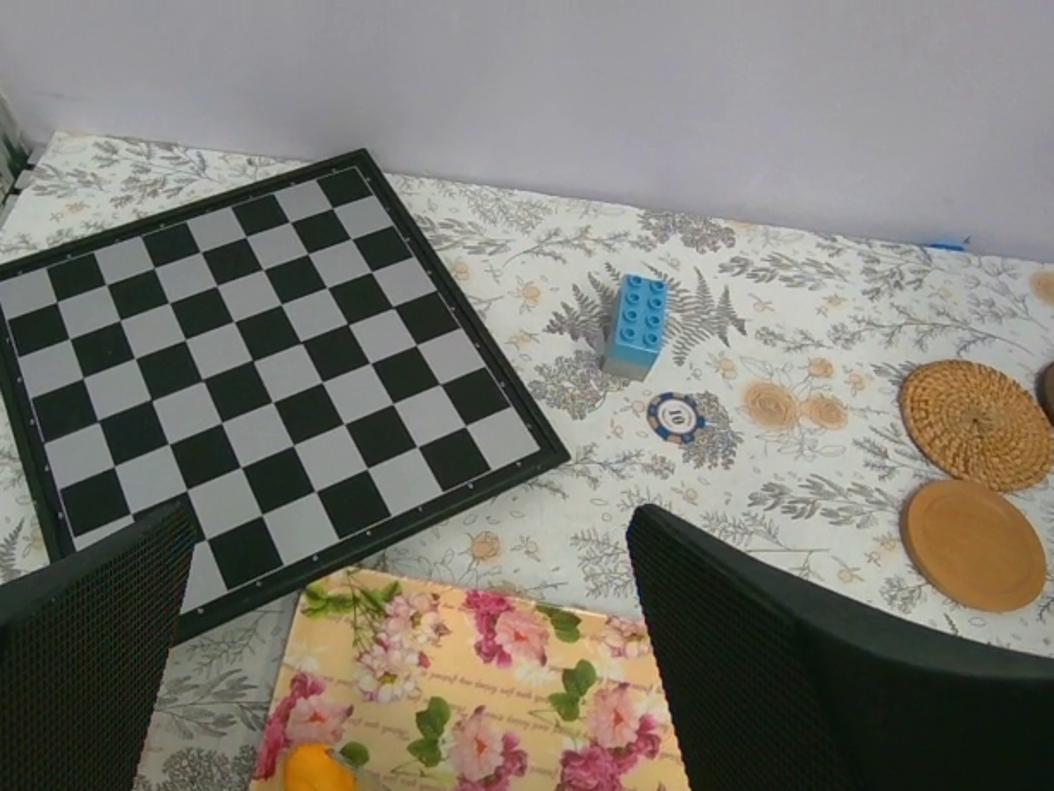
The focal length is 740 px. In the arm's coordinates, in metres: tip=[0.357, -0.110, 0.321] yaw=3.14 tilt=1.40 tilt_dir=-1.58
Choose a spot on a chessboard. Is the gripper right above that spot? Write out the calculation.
Chessboard: at (257, 374)
Spot straight below the gripper: (385, 725)
Error right in the picture ≈ -0.093 m
Error up in the picture ≈ 0.218 m
Picture right, in the arm's axes = (cos(yaw), sin(yaw)) = (cos(3.14), sin(3.14)) = (-1.000, 0.002)
Picture up, in the arm's axes = (-sin(yaw), cos(yaw)) = (-0.002, -1.000)
Move = error right * picture right + error up * picture up = -0.093 * (-1.000, 0.002) + 0.218 * (-0.002, -1.000) = (0.093, -0.218) m
Goal = tip + move = (0.357, -0.110) + (0.093, -0.218) = (0.450, -0.328) m
Distance to move = sqrt(0.093^2 + (-0.218)^2) = 0.237 m
Lined up (within 0.02 m)? 0.237 >= 0.02, so no
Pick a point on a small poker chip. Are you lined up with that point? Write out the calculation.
Small poker chip: at (676, 420)
Spot straight below the gripper: (385, 725)
Error right in the picture ≈ 0.199 m
Error up in the picture ≈ 0.202 m
Picture right, in the arm's axes = (cos(yaw), sin(yaw)) = (cos(3.14), sin(3.14)) = (-1.000, 0.002)
Picture up, in the arm's axes = (-sin(yaw), cos(yaw)) = (-0.002, -1.000)
Move = error right * picture right + error up * picture up = 0.199 * (-1.000, 0.002) + 0.202 * (-0.002, -1.000) = (-0.199, -0.202) m
Goal = tip + move = (0.357, -0.110) + (-0.199, -0.202) = (0.158, -0.312) m
Distance to move = sqrt((-0.199)^2 + (-0.202)^2) = 0.284 m
Lined up (within 0.02 m)? 0.284 >= 0.02, so no
